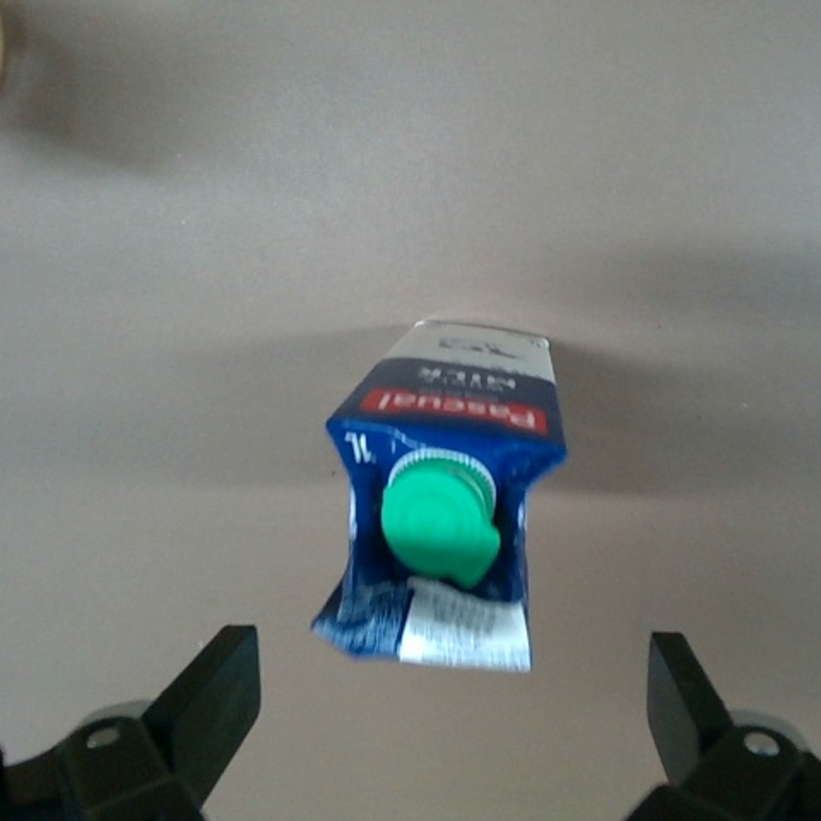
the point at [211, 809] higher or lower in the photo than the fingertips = lower
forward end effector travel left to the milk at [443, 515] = 15 millimeters
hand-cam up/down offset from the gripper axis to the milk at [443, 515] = 35 millimeters up
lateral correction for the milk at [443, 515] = 4 millimeters to the left
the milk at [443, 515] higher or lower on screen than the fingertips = higher
